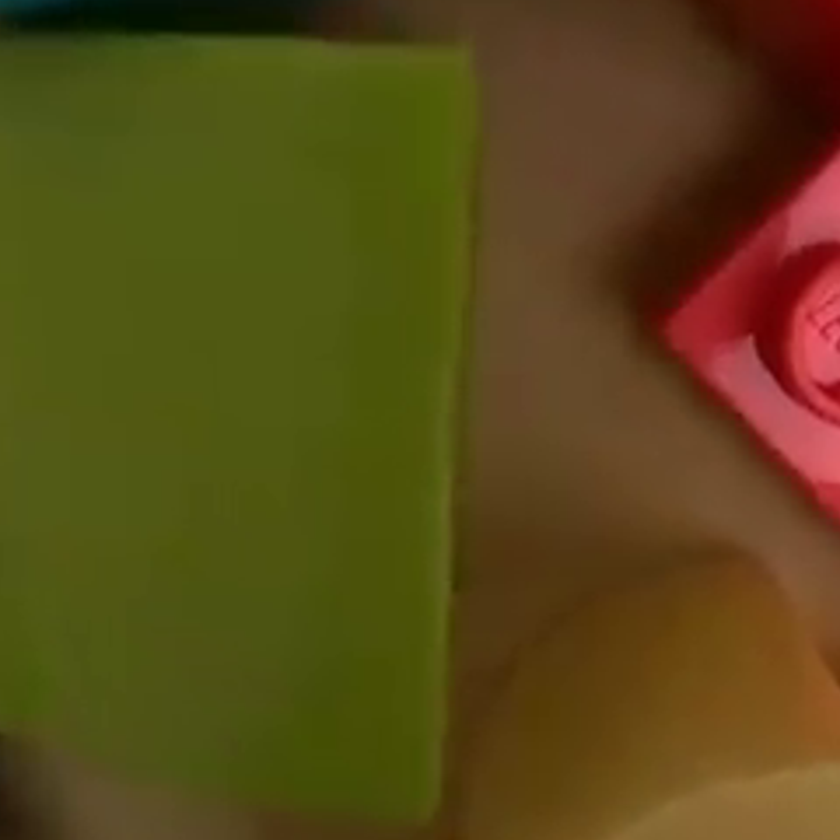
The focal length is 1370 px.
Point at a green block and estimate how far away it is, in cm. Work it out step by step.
Pixel: (173, 264)
Edges: (112, 768), (158, 38)
Apparent size = sqrt((158 - 112)^2 + (768 - 38)^2) = 731 px
True size ≈ 3.2 cm
Distance = focal length * true size / apparent size = 1370 * 3.2 / 731 = 6.0 cm
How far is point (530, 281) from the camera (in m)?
0.085
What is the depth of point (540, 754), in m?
0.074
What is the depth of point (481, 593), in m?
0.091
